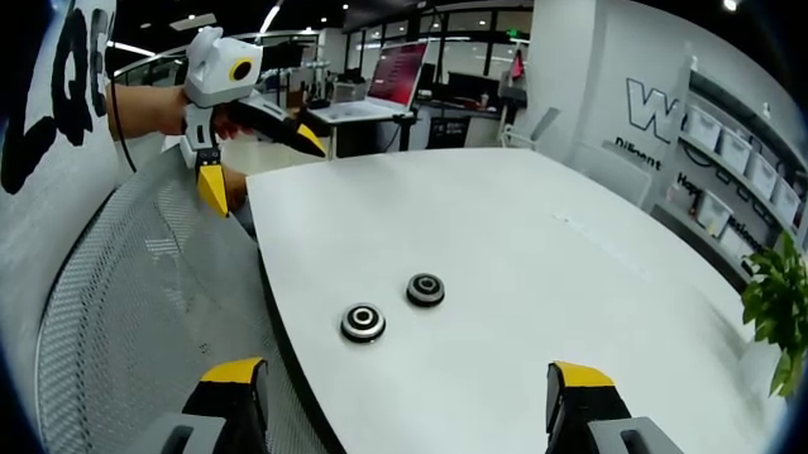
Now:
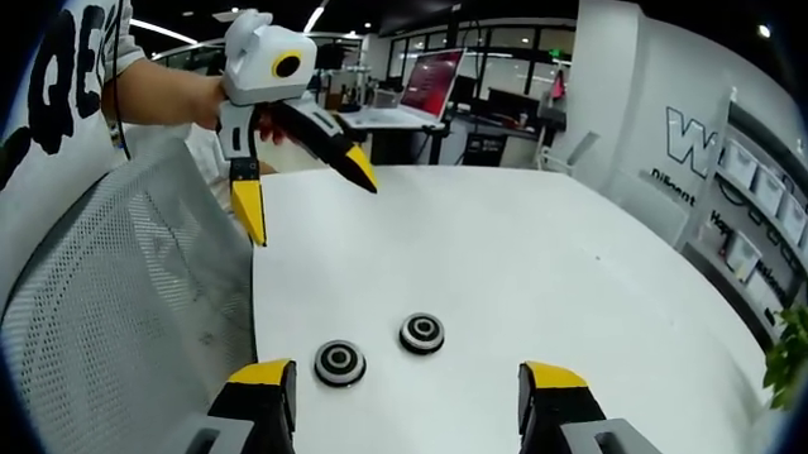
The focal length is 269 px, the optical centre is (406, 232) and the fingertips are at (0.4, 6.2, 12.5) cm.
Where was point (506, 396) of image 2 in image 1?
[510, 348]
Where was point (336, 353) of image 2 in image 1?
[360, 313]
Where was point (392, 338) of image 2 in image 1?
[401, 296]
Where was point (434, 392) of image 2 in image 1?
[444, 337]
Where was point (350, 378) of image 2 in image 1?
[374, 333]
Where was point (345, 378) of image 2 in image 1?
[370, 333]
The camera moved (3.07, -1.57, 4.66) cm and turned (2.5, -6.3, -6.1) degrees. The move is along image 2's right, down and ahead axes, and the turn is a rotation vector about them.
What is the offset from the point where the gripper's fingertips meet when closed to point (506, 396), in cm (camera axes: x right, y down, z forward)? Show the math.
Same point in image 1: (510, 348)
Lens distortion: too large to triangulate
Estimated depth ≈ 20.5 cm
Right of the camera ≈ 9.3 cm
Down from the camera ≈ 15.3 cm
Offset = (right, down, depth) − fingertips = (9.3, 15.3, 20.5) − (0.4, 6.2, 12.5) = (8.9, 9.1, 8.0) cm
Would the fingertips close on that exact spot? no
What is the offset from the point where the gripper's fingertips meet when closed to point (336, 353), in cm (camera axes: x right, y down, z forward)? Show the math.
Same point in image 1: (360, 313)
Lens distortion: small
Without the rotation = (360, 313) rotated by (-2.5, 6.3, 6.1) degrees = (381, 321)
Disparity in x = 381 − 336 = 45 px
Pixels from centre = 381 − 406 = -25 px
Depth = (focal length × move right − pixels from centre × move ahead) ÷ disparity = (269 × 3.07 − (-25) × 4.66) ÷ 45 = (825.83 − (-116.5)) ÷ 45 = 942.33 ÷ 45 = 20.9 cm
Right of the camera ≈ -6.0 cm
Down from the camera ≈ 10.4 cm
Offset = (right, down, depth) − fingertips = (-6.0, 10.4, 20.9) − (0.4, 6.2, 12.5) = (-6.4, 4.2, 8.4) cm
Would the fingertips close on that exact spot? no
